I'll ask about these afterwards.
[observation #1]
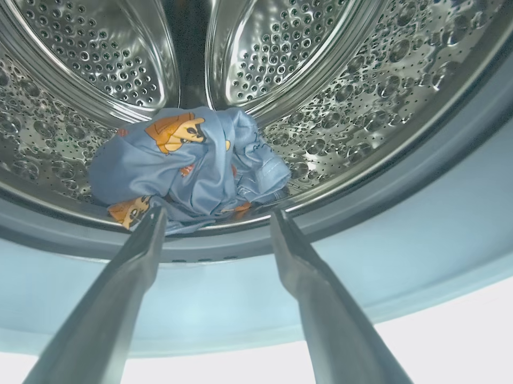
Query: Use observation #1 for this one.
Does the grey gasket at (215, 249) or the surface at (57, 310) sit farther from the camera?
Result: The grey gasket at (215, 249).
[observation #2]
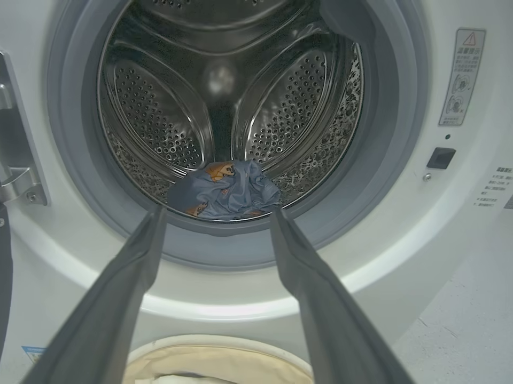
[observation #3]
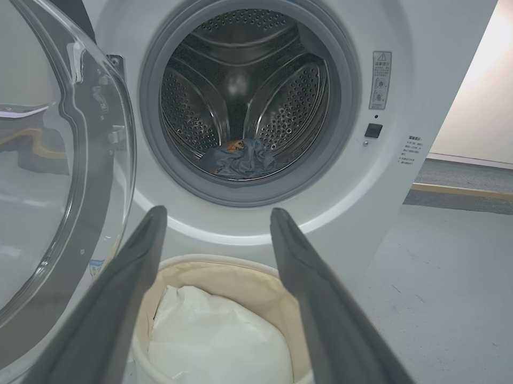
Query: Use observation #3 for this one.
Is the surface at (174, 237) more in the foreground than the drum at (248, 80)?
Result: Yes.
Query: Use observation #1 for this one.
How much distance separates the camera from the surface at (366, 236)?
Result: Approx. 16.1 cm.
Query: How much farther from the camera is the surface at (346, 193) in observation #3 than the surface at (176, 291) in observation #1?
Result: 32.3 cm.
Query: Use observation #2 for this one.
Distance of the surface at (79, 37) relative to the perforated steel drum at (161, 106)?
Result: Approx. 37.2 cm.
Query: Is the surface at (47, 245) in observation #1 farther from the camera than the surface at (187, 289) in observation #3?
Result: No.
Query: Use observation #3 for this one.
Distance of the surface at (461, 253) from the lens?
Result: Approx. 104.4 cm.
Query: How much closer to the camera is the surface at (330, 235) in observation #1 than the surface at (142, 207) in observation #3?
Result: 28.6 cm.
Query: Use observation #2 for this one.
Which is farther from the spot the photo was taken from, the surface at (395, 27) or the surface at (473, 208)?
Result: The surface at (473, 208).
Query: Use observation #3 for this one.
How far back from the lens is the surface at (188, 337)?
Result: Approx. 48.4 cm.
